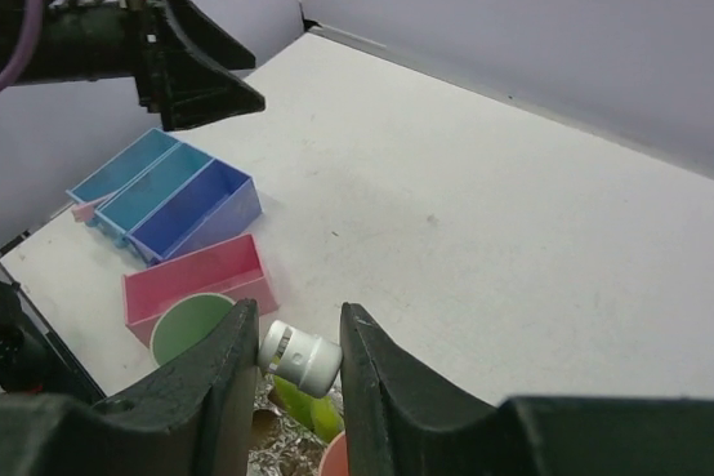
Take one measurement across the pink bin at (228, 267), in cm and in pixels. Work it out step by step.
Actual size ≈ 18.1 cm
Opposite edges: (125, 319), (264, 270)
Apparent size = √((264 - 125)² + (319 - 270)²) = 147 px
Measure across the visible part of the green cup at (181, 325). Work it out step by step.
Actual size ≈ 7.9 cm
Opposite edges: (150, 348), (224, 296)
Apparent size = √((224 - 150)² + (348 - 296)²) = 90 px
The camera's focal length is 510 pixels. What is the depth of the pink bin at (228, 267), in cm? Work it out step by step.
Distance from the camera = focal length · actual size / apparent size = 510 · 18.1 / 147 = 62.8 cm
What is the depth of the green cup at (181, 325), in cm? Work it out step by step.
Distance from the camera = focal length · actual size / apparent size = 510 · 7.9 / 90 = 44.8 cm
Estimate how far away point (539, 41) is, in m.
0.730
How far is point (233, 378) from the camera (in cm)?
9.3
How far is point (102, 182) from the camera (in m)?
0.751
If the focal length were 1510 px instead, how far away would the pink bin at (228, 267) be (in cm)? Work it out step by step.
Distance from the camera = focal length · actual size / apparent size = 1510 · 18.1 / 147 = 185.9 cm
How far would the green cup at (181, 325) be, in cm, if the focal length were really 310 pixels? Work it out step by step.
Distance from the camera = focal length · actual size / apparent size = 310 · 7.9 / 90 = 27.2 cm
